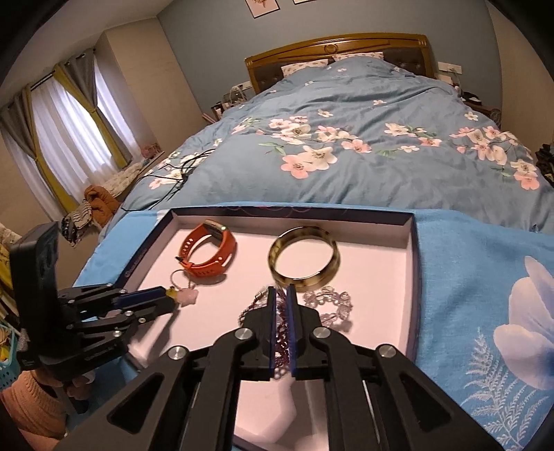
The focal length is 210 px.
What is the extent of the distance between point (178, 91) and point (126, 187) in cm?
138.8

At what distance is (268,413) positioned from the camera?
108 mm

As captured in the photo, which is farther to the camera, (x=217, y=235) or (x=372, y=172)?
(x=372, y=172)

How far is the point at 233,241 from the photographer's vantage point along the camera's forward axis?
217 mm

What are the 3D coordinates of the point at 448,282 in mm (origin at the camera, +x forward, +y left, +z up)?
(123, -131, -33)

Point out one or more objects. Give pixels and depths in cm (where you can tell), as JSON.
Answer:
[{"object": "tray", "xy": [411, 243], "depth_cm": 14.2}, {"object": "floral blue duvet", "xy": [346, 146], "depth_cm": 50.7}, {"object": "purple lace bracelet", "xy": [281, 326]}, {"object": "bangle", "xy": [304, 258]}]

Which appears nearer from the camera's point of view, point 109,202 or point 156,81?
point 109,202

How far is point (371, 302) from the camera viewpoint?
0.14 metres

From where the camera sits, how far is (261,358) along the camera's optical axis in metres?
0.07

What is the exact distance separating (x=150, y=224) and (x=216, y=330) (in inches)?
10.35

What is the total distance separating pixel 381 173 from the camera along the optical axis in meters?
0.36

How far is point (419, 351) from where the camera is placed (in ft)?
0.34

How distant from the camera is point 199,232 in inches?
9.47

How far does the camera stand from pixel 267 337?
0.08 meters

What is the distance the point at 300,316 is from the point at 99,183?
8.840ft

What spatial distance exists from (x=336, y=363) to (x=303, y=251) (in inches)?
5.32

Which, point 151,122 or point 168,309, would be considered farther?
point 151,122

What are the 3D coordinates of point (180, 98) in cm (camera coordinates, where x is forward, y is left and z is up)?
(202.7, 122.5, 177.8)
